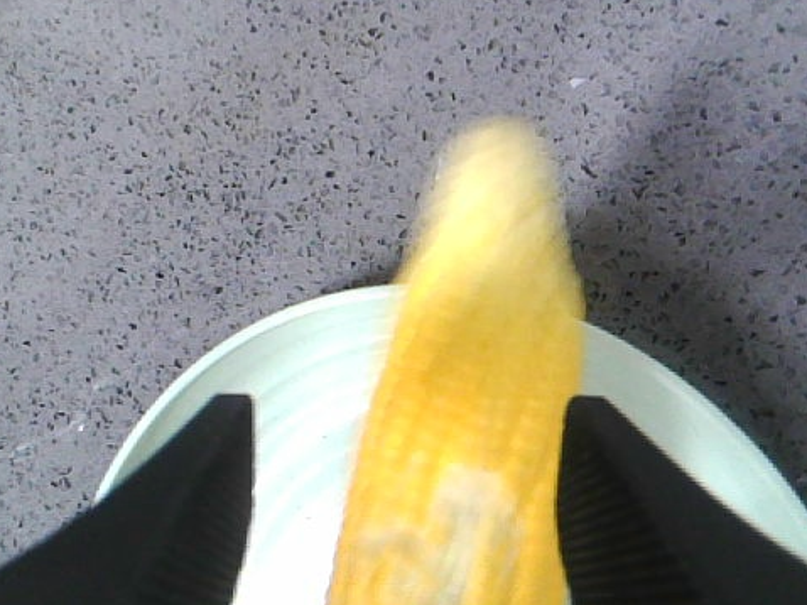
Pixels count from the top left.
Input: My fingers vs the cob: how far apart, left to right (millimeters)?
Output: 7 millimetres right.
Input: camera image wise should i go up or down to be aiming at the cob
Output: Down.
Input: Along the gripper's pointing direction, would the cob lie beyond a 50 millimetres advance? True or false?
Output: False.
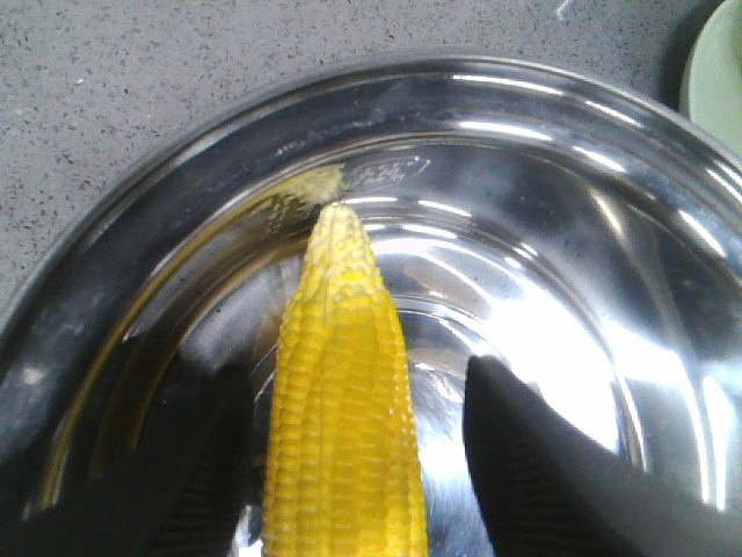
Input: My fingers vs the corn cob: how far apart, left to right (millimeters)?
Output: 4 millimetres left.
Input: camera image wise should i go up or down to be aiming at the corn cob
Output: Down.
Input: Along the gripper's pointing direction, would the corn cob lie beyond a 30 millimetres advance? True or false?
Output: False.
